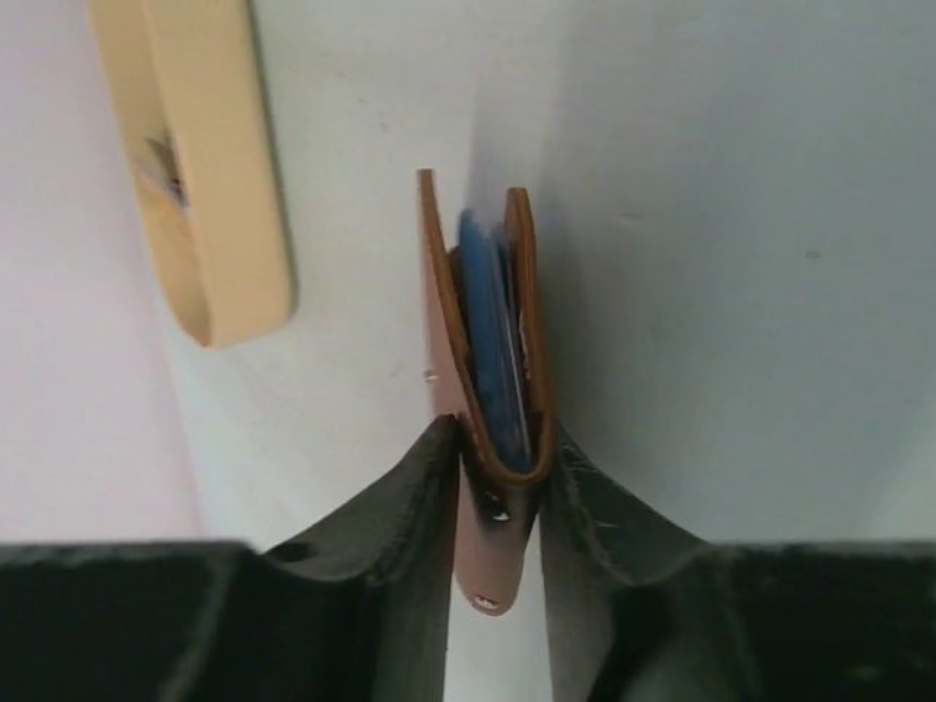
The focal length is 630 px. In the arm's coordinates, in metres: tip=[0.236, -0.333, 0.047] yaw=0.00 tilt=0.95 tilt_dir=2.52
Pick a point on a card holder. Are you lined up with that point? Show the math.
Card holder: at (499, 490)
Going straight down, the gripper lands at: (599, 384)
Offset right in the picture ≈ 0.016 m, after correcting for the viewing angle (in raw pixels, the point is left of the landing spot)
Offset up in the picture ≈ -0.003 m
Picture right, in the arm's axes = (cos(yaw), sin(yaw)) = (cos(0.00), sin(0.00)) = (1.000, 0.000)
Picture up, in the arm's axes = (-sin(yaw), cos(yaw)) = (0.000, 1.000)
Move = offset right × picture right + offset up × picture up = 0.016 × (1.000, 0.000) + (-0.003) × (0.000, 1.000) = (0.016, -0.003) m
New position = tip + move = (0.236, -0.333) + (0.016, -0.003) = (0.252, -0.336) m
Length of the move = √(0.016² + (-0.003)²) = 0.016 m
Lined up (within 0.02 m)? 0.016 < 0.02, so yes
